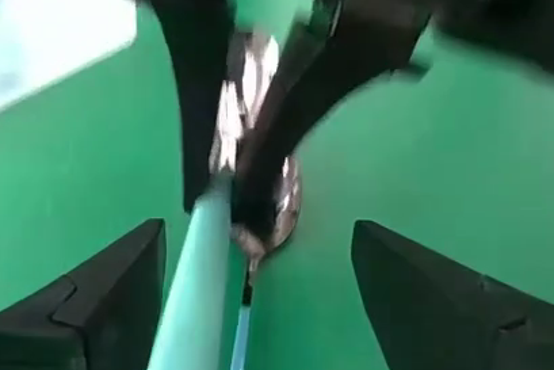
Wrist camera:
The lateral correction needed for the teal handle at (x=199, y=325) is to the left.
